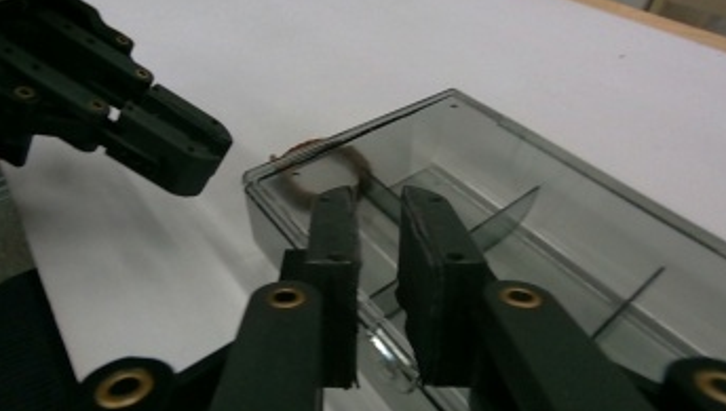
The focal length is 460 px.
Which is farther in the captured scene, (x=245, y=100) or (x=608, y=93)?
(x=608, y=93)

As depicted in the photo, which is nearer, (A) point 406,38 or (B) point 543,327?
(B) point 543,327

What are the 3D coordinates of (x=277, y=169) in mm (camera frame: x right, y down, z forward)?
(-35, -15, 186)

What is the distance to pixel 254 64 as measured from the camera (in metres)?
0.344

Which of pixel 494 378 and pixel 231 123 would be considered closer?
pixel 494 378

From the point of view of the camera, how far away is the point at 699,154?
0.947 ft

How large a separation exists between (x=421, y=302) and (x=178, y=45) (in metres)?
0.355

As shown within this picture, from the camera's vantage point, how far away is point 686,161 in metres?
0.284

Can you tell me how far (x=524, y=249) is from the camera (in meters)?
0.225

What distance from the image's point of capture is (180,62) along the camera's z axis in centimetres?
34.3

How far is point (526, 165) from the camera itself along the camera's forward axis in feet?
0.726

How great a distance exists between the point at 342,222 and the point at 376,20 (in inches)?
14.50

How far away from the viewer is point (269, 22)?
15.81 inches

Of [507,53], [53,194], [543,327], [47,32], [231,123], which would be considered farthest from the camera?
[507,53]

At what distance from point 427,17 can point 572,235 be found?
0.275 meters

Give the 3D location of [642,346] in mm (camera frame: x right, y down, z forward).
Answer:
(112, 57, 192)

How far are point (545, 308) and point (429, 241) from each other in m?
0.022

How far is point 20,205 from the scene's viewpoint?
8.90 inches

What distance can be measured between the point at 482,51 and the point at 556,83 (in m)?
0.066

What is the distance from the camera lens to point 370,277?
207 mm

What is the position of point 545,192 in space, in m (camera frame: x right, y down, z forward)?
(0.085, -0.006, 0.220)

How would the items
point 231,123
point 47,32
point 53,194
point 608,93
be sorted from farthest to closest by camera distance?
1. point 608,93
2. point 231,123
3. point 53,194
4. point 47,32

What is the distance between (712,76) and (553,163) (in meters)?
0.249
